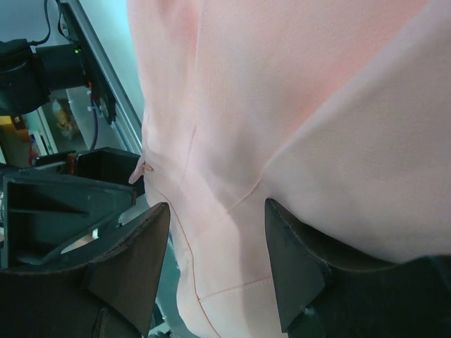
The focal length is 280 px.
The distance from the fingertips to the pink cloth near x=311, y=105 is 7.4 cm.
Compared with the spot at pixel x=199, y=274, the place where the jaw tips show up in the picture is higher.
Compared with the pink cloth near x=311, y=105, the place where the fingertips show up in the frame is lower.
